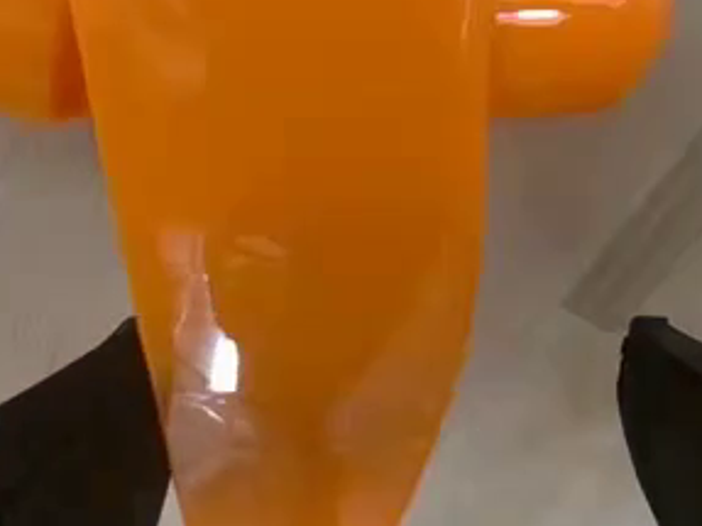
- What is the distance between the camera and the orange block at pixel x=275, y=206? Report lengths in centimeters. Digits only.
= 7.3
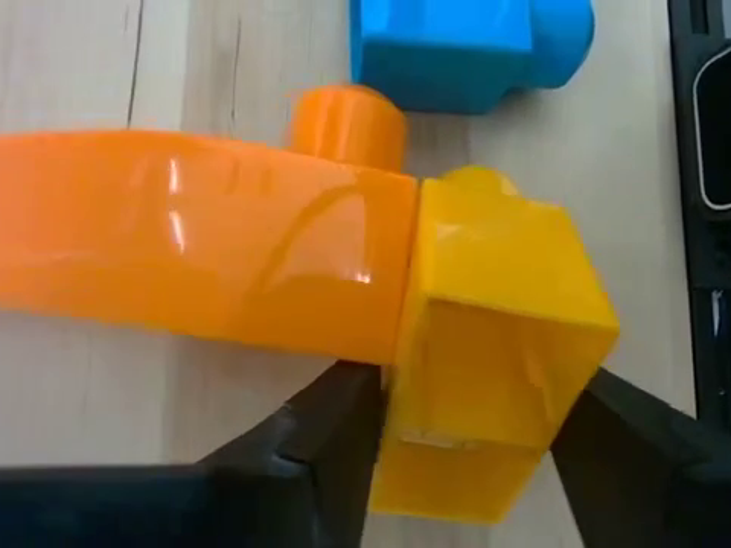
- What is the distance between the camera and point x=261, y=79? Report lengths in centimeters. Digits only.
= 12.9
